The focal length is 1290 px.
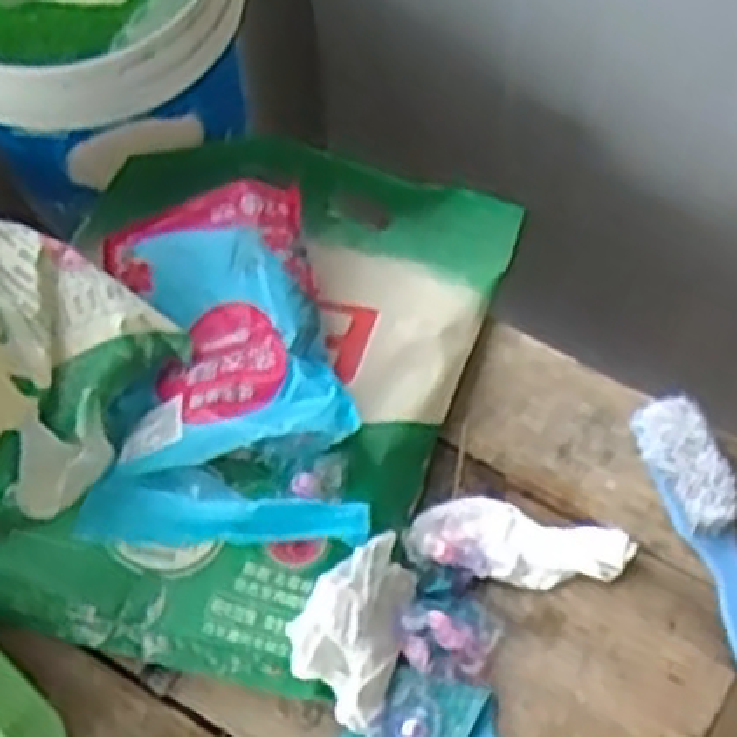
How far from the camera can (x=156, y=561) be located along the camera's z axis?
2.178 ft

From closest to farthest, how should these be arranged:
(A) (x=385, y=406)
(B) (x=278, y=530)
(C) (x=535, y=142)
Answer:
(B) (x=278, y=530) → (A) (x=385, y=406) → (C) (x=535, y=142)

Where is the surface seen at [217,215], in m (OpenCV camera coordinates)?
(-0.082, -0.083, 0.709)

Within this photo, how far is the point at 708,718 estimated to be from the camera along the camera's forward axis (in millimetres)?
651

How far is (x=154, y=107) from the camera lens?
69.4 centimetres

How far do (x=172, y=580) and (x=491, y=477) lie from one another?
7.12 inches

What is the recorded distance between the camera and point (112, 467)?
0.672 meters

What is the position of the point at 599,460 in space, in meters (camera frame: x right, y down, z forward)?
(0.128, 0.051, 0.714)

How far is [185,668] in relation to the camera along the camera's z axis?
652 millimetres

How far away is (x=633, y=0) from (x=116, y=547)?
0.438 metres

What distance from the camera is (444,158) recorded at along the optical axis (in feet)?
3.324

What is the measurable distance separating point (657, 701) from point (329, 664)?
16.9cm

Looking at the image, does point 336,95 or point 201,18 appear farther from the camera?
point 336,95

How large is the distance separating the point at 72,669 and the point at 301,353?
19.8 cm

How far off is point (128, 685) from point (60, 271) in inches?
8.53

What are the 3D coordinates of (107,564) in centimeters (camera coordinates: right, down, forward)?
(-13.4, 10.1, 67.2)

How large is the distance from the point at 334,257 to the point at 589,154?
0.794ft

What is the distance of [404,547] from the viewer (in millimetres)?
684

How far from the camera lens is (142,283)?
72.0cm

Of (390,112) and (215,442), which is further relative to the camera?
(390,112)

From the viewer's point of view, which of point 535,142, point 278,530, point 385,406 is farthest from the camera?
point 535,142

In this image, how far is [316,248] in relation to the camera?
775 millimetres

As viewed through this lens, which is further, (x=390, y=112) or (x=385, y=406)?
(x=390, y=112)
